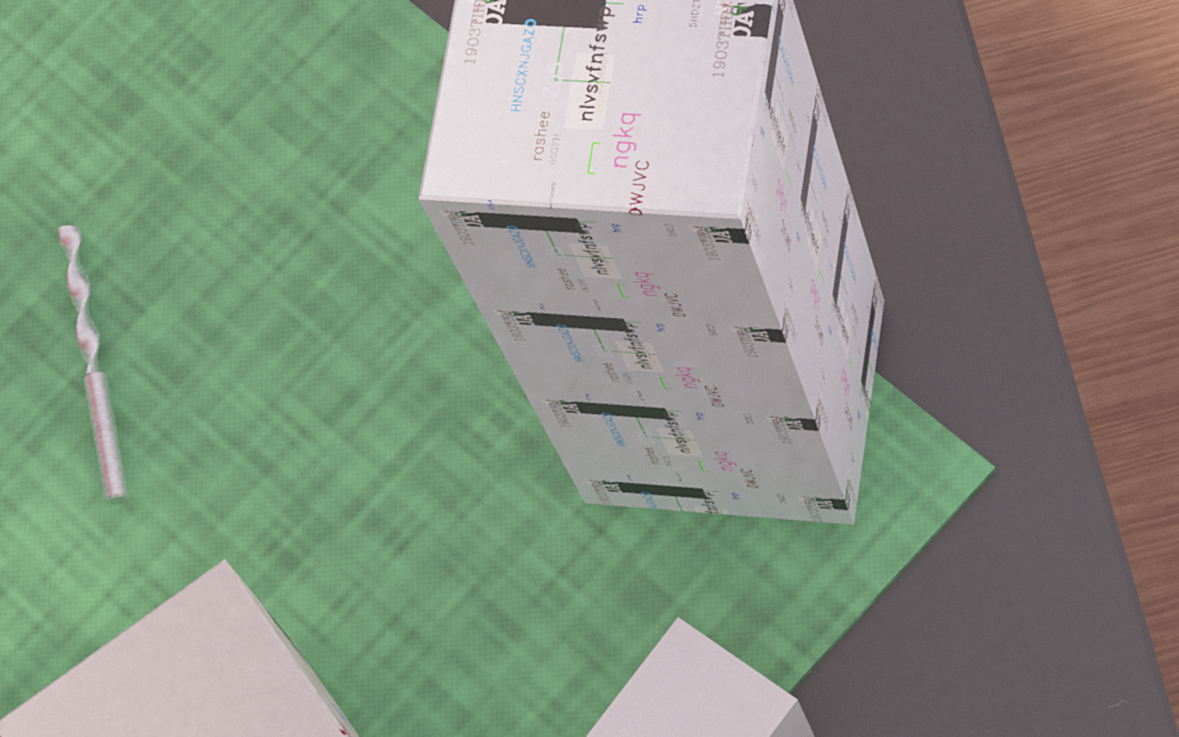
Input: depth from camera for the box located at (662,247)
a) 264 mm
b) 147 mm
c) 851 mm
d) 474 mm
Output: c) 851 mm
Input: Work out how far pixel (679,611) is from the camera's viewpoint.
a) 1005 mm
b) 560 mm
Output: a) 1005 mm
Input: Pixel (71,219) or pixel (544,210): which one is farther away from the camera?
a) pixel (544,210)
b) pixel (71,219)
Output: b) pixel (71,219)
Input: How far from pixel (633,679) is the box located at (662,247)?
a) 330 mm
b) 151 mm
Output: b) 151 mm
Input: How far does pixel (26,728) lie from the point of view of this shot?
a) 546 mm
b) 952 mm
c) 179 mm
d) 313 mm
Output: b) 952 mm
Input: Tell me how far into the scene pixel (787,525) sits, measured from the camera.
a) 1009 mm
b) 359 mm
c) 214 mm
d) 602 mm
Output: a) 1009 mm
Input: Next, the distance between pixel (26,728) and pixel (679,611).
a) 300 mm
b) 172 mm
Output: b) 172 mm
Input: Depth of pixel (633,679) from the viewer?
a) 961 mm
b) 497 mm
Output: a) 961 mm
